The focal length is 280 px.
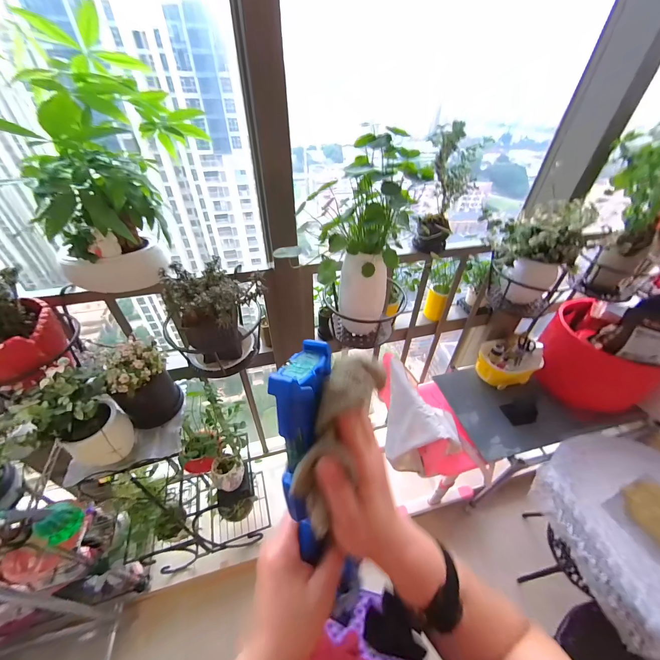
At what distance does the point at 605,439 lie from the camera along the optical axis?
3.278 ft

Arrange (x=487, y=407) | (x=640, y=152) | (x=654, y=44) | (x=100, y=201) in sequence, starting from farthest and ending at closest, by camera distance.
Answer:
(x=487, y=407) → (x=640, y=152) → (x=654, y=44) → (x=100, y=201)

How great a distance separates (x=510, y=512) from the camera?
1.335 meters

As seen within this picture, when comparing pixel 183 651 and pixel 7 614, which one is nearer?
pixel 7 614

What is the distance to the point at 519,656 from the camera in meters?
0.267

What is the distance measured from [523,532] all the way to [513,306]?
1.131m

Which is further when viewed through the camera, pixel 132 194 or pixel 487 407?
pixel 487 407

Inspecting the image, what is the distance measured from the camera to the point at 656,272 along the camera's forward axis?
974 mm

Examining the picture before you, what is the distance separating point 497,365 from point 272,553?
1.133 meters

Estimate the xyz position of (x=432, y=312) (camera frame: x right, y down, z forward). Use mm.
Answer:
(403, -68, 1113)

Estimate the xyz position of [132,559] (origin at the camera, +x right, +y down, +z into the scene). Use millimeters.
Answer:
(-705, 821, 1011)

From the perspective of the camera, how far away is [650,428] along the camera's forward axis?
1.081m

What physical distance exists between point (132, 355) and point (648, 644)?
4.549ft

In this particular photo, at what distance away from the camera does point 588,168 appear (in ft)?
2.717

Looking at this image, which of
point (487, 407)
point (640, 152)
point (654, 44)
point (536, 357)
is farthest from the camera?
point (487, 407)

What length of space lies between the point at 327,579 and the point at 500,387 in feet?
3.903

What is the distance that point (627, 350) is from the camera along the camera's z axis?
3.130 ft

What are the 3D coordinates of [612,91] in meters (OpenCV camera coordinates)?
(0.722, -0.610, 0.724)

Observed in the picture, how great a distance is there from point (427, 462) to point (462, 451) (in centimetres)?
17.8

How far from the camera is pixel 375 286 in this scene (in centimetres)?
68.3

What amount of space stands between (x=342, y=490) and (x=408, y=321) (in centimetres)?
91.3

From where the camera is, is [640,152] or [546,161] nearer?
[640,152]

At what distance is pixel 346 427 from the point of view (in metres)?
0.230
